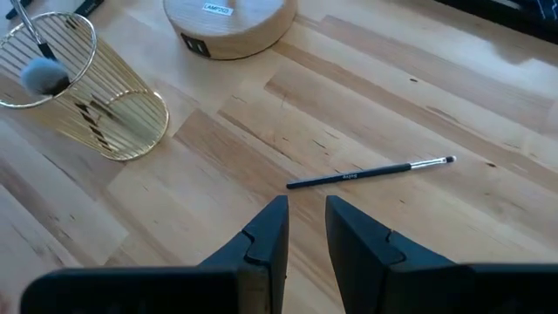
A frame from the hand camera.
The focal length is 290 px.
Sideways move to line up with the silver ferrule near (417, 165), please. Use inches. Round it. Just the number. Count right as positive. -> 4
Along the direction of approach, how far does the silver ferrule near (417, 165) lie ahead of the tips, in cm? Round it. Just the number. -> 13
